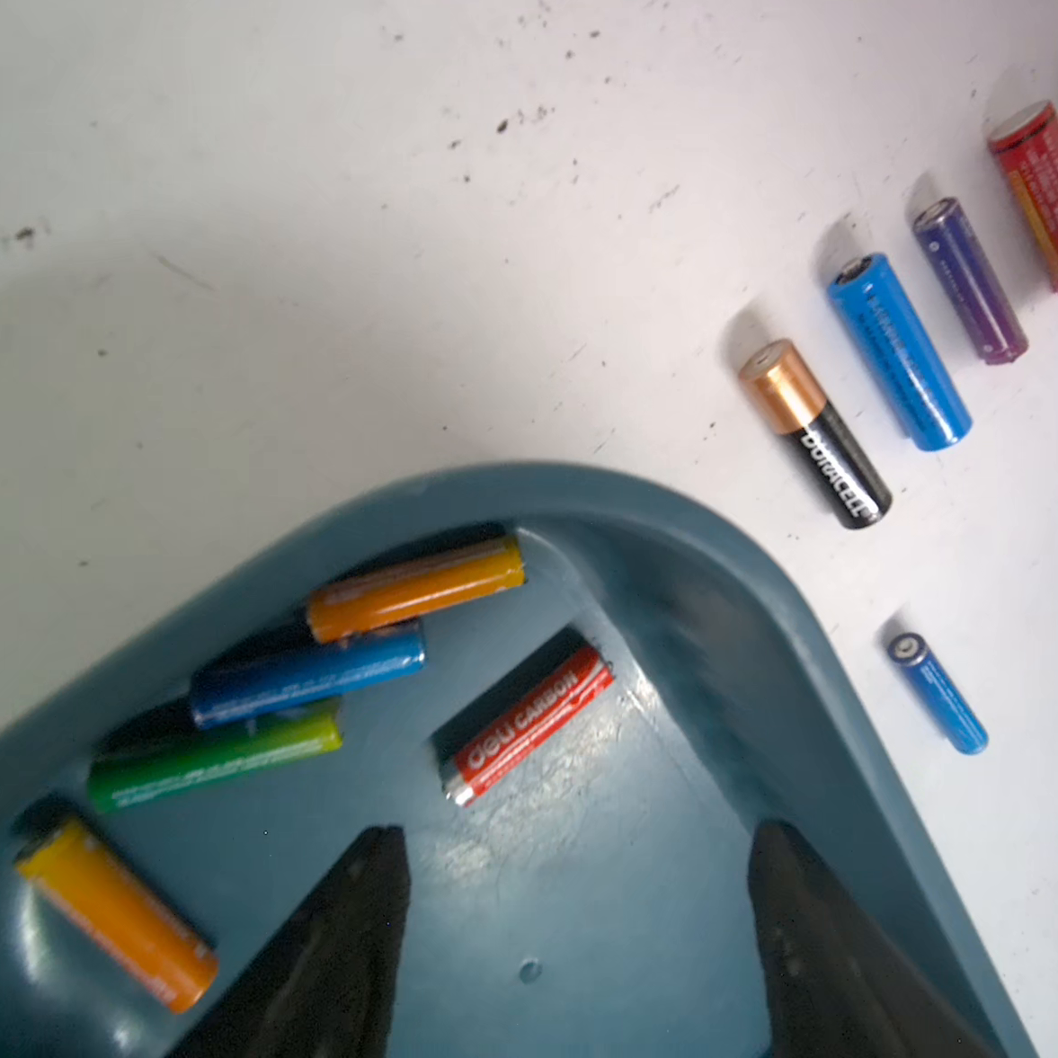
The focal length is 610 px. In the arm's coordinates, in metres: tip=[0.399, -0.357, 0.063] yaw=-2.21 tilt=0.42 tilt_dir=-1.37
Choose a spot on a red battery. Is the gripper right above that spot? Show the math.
Red battery: pixel (531, 722)
Spot straight below the gripper: (534, 724)
Error right in the picture: about -0.001 m
Error up in the picture: about 0.001 m
Picture right, in the arm's axes = (cos(yaw), sin(yaw)) = (cos(-2.21), sin(-2.21)) = (-0.597, -0.803)
Picture up, in the arm's axes = (-sin(yaw), cos(yaw)) = (0.803, -0.597)
Move = error right * picture right + error up * picture up = -0.001 * (-0.597, -0.803) + 0.001 * (0.803, -0.597) = (0.001, 0.000) m
Target = tip + move = (0.399, -0.357) + (0.001, 0.000) = (0.400, -0.357) m
Length of the move = sqrt(0.001^2 + 0.000^2) = 0.001 m
Lined up (within 0.02 m)? 0.001 < 0.02, so yes
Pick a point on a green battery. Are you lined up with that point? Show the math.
Green battery: pixel (217, 758)
Spot straight below the gripper: (534, 724)
Error right in the picture: about -0.062 m
Error up in the picture: about 0.003 m
Picture right, in the arm's axes = (cos(yaw), sin(yaw)) = (cos(-2.21), sin(-2.21)) = (-0.597, -0.803)
Picture up, in the arm's axes = (-sin(yaw), cos(yaw)) = (0.803, -0.597)
Move = error right * picture right + error up * picture up = -0.062 * (-0.597, -0.803) + 0.003 * (0.803, -0.597) = (0.039, 0.048) m
Target = tip + move = (0.399, -0.357) + (0.039, 0.048) = (0.438, -0.309) m
Length of the move = sqrt(0.039^2 + 0.048^2) = 0.062 m
Lined up (within 0.02 m)? 0.062 >= 0.02, so no
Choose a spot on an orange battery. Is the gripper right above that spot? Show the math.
Orange battery: pixel (417, 588)
Spot straight below the gripper: (534, 724)
Error right in the picture: about -0.024 m
Error up in the picture: about 0.032 m
Picture right, in the arm's axes = (cos(yaw), sin(yaw)) = (cos(-2.21), sin(-2.21)) = (-0.597, -0.803)
Picture up, in the arm's axes = (-sin(yaw), cos(yaw)) = (0.803, -0.597)
Move = error right * picture right + error up * picture up = -0.024 * (-0.597, -0.803) + 0.032 * (0.803, -0.597) = (0.040, 0.000) m
Target = tip + move = (0.399, -0.357) + (0.040, 0.000) = (0.439, -0.357) m
Length of the move = sqrt(0.040^2 + 0.000^2) = 0.040 m
Lined up (within 0.02 m)? 0.040 >= 0.02, so no
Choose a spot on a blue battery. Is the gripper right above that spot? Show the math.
Blue battery: pixel (309, 676)
Spot straight below the gripper: (534, 724)
Error right in the picture: about -0.045 m
Error up in the picture: about 0.017 m
Picture right, in the arm's axes = (cos(yaw), sin(yaw)) = (cos(-2.21), sin(-2.21)) = (-0.597, -0.803)
Picture up, in the arm's axes = (-sin(yaw), cos(yaw)) = (0.803, -0.597)
Move = error right * picture right + error up * picture up = -0.045 * (-0.597, -0.803) + 0.017 * (0.803, -0.597) = (0.041, 0.026) m
Target = tip + move = (0.399, -0.357) + (0.041, 0.026) = (0.440, -0.331) m
Length of the move = sqrt(0.041^2 + 0.026^2) = 0.049 m
Lined up (within 0.02 m)? 0.049 >= 0.02, so no
